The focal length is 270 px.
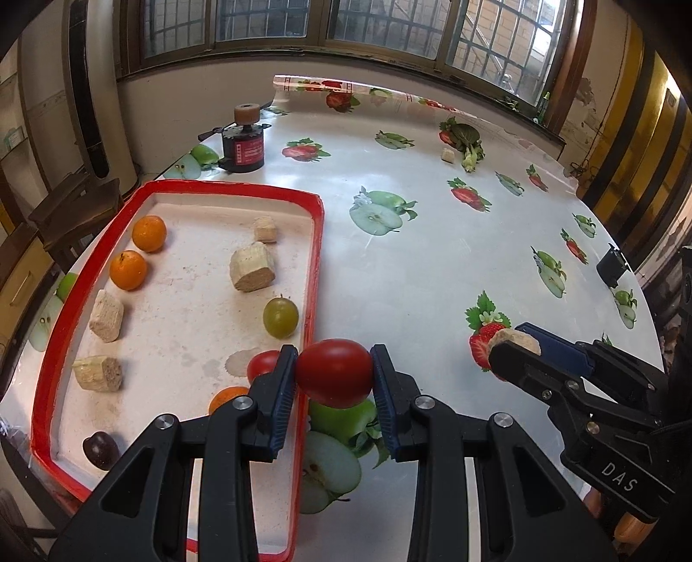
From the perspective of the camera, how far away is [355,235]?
0.886 ft

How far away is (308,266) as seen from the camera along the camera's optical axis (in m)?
0.232

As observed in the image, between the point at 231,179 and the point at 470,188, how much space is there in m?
0.372

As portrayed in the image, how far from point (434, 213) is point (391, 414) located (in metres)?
0.299

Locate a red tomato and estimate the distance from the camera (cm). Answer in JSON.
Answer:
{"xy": [334, 373], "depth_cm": 10.2}

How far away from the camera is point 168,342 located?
16.9 cm

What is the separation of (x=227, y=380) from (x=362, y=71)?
4.481 ft

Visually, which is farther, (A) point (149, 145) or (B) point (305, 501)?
(A) point (149, 145)

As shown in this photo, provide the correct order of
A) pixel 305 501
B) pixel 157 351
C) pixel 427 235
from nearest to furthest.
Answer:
pixel 305 501, pixel 157 351, pixel 427 235

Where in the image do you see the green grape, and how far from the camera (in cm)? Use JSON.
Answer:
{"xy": [280, 317], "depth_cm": 17.8}

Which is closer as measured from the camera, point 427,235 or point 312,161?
point 427,235

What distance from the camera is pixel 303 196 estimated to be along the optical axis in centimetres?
25.5

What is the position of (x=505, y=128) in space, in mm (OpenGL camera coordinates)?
(888, 802, -985)

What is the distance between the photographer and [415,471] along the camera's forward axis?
5.56 inches

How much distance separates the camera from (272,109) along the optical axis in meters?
0.488

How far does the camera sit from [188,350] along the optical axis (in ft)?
0.554

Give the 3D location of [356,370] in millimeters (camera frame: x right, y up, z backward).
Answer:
(10, -35, -103)

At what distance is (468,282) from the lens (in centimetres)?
25.2

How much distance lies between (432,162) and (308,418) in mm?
450
